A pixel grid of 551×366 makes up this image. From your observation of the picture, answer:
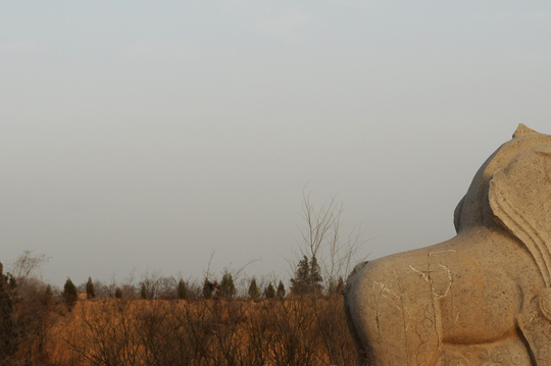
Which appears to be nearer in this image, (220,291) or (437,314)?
(437,314)

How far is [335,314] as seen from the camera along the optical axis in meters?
10.0

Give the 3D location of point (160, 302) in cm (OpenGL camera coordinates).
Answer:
(-222, -231, -1449)

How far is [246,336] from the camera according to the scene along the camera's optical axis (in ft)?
36.5

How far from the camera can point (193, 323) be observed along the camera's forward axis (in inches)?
434

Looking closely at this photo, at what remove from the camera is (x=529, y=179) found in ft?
14.3

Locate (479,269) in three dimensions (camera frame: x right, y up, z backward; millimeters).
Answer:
(1110, -476, -4162)

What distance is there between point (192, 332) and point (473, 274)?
287 inches

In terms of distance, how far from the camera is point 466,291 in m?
4.10

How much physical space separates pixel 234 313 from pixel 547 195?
8.43m

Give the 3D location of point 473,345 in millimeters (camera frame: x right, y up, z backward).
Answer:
(1093, -896, -4174)

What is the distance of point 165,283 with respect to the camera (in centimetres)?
2791

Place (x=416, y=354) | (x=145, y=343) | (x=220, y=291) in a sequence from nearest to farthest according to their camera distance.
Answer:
(x=416, y=354), (x=145, y=343), (x=220, y=291)

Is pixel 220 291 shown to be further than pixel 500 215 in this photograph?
Yes

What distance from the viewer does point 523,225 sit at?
4234 mm

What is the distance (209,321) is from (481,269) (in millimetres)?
7926

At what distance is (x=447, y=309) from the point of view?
161 inches

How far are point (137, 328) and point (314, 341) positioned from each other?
9.67ft

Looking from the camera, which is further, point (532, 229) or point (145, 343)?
point (145, 343)

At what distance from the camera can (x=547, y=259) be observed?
13.8 feet

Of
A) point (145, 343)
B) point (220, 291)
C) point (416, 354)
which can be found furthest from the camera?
point (220, 291)

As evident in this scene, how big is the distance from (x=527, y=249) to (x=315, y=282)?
251 inches

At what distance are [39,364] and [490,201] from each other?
735 inches
